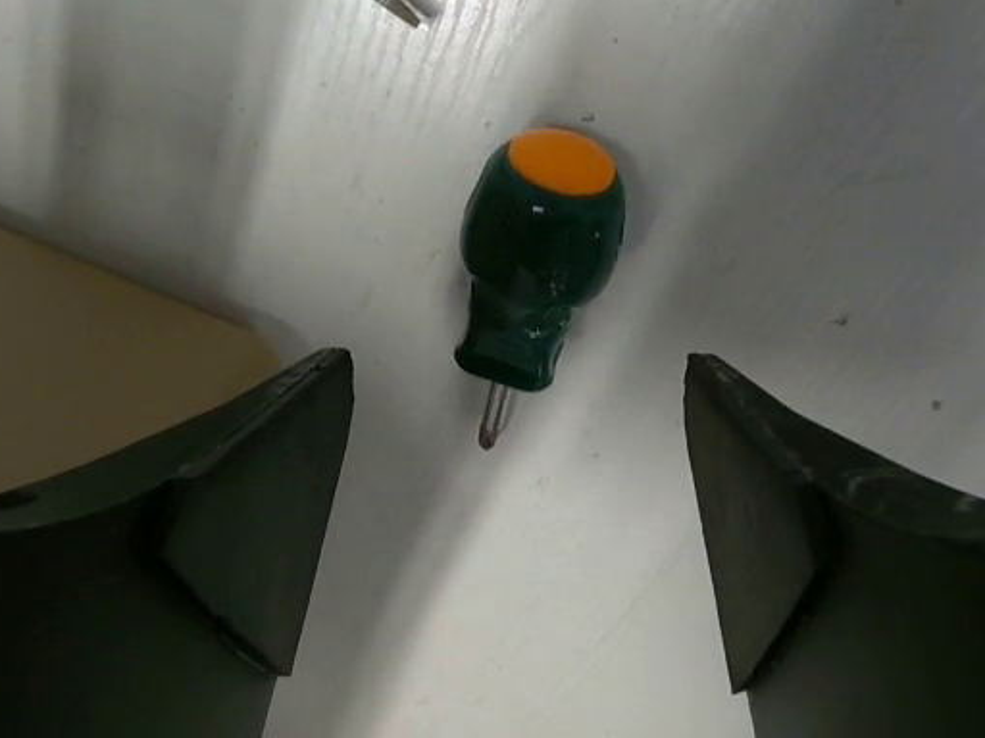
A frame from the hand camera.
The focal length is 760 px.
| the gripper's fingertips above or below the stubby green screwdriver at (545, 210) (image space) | Below. |
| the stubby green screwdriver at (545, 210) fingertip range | 32 millimetres. |
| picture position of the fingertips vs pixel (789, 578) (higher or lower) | Higher. |
